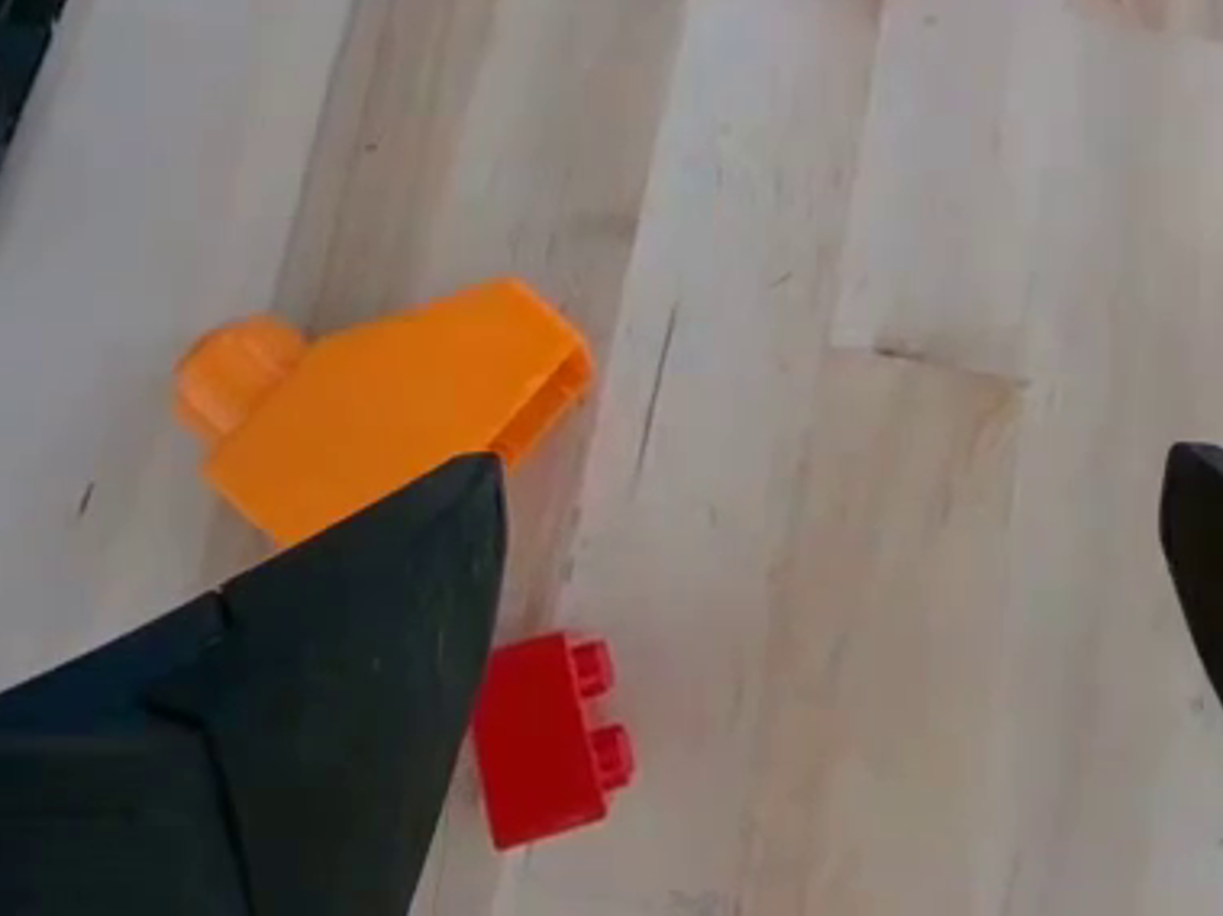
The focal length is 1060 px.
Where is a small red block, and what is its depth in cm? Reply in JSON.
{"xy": [550, 743], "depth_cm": 17.7}
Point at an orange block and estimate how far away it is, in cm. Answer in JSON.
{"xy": [379, 401], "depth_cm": 19.0}
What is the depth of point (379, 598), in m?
0.077
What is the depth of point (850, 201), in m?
0.241
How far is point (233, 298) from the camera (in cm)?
22.7
